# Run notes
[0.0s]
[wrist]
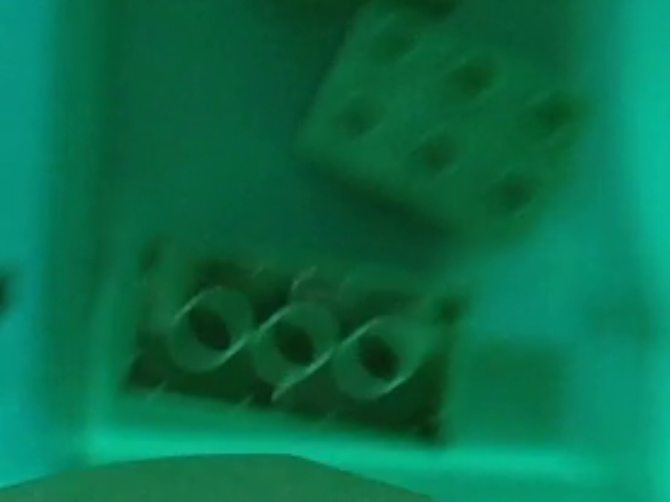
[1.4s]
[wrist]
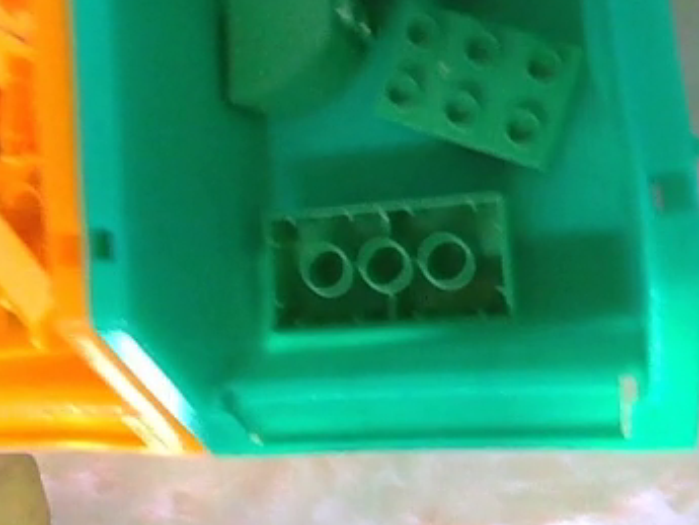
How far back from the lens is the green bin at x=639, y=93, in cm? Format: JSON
{"answer_cm": 13.1}
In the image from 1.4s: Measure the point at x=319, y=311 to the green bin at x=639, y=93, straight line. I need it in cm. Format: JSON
{"answer_cm": 10.8}
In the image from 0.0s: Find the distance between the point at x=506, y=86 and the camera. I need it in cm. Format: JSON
{"answer_cm": 18.9}
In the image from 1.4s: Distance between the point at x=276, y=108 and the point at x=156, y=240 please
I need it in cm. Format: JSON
{"answer_cm": 6.2}
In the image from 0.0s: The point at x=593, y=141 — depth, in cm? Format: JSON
{"answer_cm": 20.2}
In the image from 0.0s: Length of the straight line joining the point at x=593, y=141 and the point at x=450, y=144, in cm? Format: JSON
{"answer_cm": 3.5}
